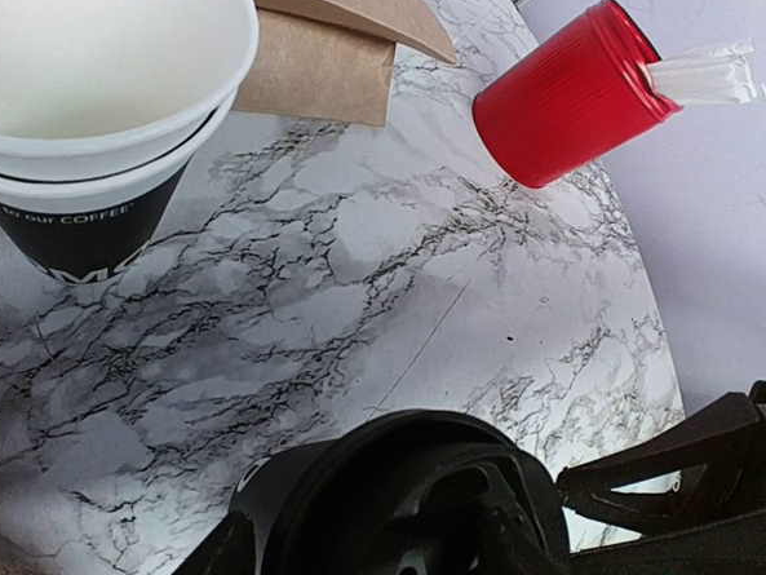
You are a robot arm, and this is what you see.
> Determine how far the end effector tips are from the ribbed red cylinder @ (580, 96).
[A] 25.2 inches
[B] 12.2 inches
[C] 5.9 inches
[B]
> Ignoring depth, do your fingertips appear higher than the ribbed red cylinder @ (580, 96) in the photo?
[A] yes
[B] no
[B]
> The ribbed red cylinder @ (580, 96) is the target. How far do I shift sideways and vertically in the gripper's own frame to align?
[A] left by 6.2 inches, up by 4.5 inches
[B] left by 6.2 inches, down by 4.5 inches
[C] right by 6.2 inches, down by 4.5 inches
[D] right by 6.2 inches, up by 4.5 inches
[D]
